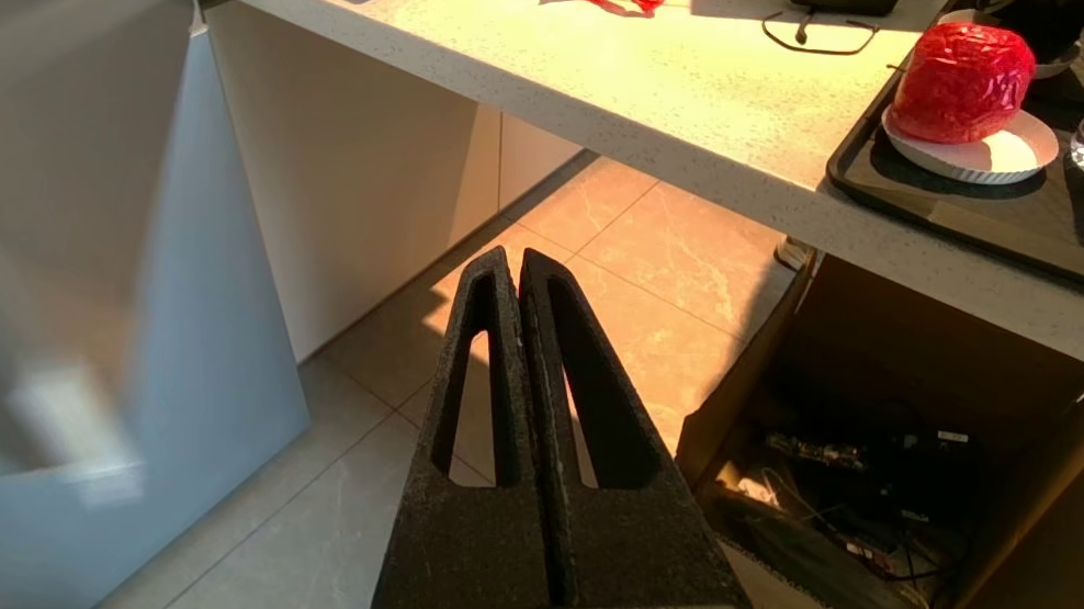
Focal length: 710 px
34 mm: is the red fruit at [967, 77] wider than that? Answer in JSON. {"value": true}
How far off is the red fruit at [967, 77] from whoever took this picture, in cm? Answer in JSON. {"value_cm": 44.5}
